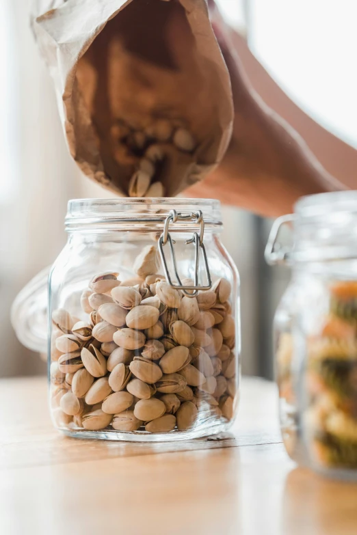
How far do you reckon the pile of pistachios at [143, 354] is from the glass jar at [139, 321]? Measure in inches.
0.8 in
The metal clasp at [197, 247] or the pistachio nut at [94, 361]: which one's larger?
[a] the metal clasp
[b] the pistachio nut
a
To grasp the pile of pistachios at [143, 354], what opening width is needed?
[a] 1.8 in
[b] 4.0 in
[c] 2.7 in
[d] 6.1 in
b
I'd like the distance from the camera to the pistachio nut at [94, 361].
[a] 13.2 in
[b] 43.5 in
[c] 7.3 in
[d] 24.0 in
d
What's the distance to the metal clasp at [197, 247] from the camera position?
[a] 78.7 in
[b] 14.0 in
[c] 44.2 in
[d] 24.9 in
d
Width across the pistachio nut at [94, 361], please. Measure in inches.
0.5 in
Can you tell whether the metal clasp at [197, 247] is broader than 2 in?
[a] Yes
[b] No
b
